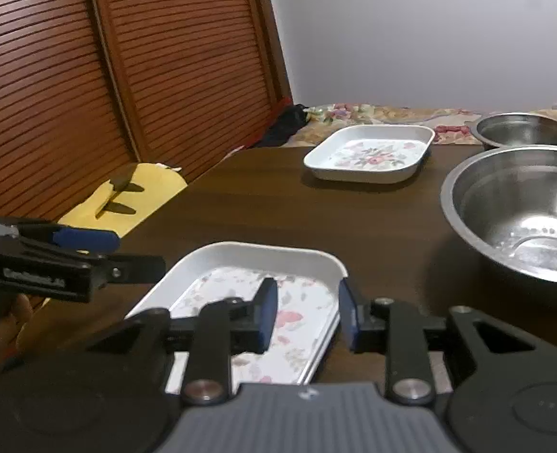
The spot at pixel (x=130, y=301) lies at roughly 30.6 cm from the camera.
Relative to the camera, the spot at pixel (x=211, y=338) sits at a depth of 7.9 cm.
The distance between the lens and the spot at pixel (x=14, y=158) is 65.0 cm.
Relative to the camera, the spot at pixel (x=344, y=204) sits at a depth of 36.2 cm.
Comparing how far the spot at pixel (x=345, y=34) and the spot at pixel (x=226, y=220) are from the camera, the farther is the spot at pixel (x=345, y=34).
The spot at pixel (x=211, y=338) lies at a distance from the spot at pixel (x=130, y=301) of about 26.1 cm.
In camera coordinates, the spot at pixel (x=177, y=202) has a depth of 47.9 cm.
